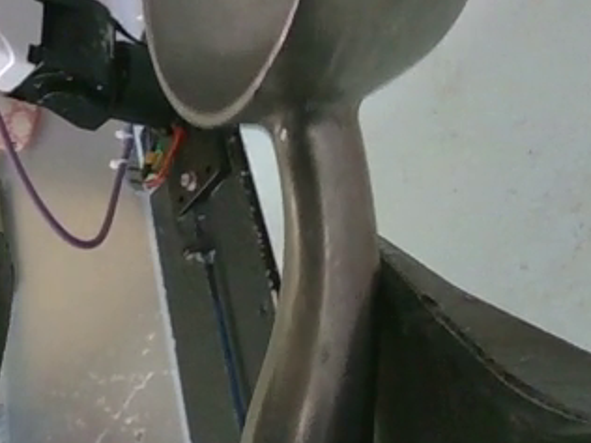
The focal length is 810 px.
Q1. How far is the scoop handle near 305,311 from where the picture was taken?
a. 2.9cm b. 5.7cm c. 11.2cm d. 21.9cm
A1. c.

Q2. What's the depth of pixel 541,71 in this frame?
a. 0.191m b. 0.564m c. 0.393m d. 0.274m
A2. c.

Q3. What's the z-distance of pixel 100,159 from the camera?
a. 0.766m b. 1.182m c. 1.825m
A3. a.

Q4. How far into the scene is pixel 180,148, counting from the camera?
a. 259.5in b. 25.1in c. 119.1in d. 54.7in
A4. b.

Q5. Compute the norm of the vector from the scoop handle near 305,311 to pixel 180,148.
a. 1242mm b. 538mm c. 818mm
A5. b.

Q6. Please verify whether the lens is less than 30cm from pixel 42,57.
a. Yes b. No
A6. b.

